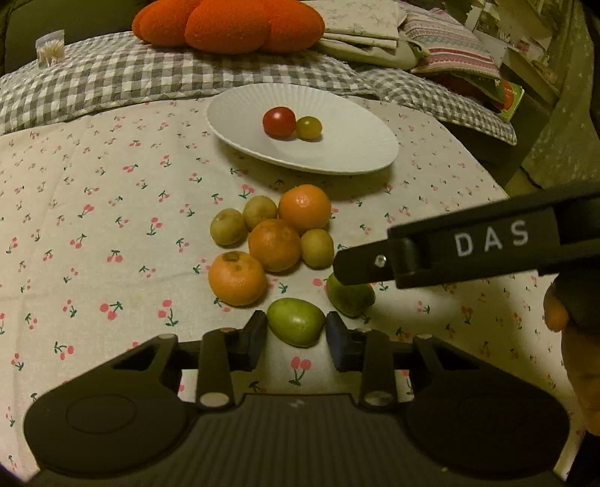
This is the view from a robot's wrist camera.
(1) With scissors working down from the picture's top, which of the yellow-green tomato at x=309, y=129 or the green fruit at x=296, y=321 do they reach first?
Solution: The yellow-green tomato
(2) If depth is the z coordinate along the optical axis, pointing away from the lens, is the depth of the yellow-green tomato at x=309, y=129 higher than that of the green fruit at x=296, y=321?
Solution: Yes
